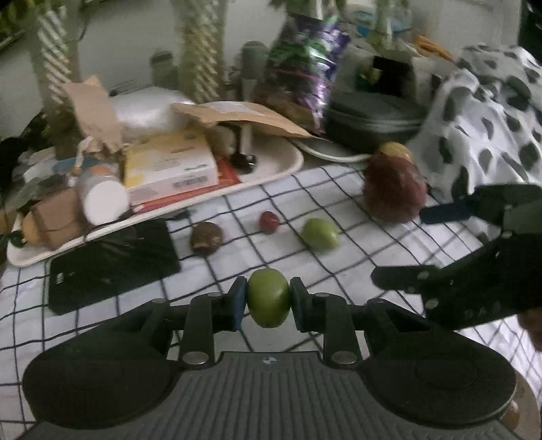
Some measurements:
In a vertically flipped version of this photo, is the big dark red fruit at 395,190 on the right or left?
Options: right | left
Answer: right
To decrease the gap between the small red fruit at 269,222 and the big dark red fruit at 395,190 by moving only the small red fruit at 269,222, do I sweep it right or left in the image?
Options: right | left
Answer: right
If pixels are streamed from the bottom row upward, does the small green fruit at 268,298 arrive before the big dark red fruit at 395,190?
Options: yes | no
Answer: yes
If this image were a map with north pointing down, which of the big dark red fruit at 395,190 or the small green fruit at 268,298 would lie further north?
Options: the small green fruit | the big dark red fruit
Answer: the small green fruit
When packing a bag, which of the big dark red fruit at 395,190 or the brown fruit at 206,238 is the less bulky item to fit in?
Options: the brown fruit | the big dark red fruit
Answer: the brown fruit
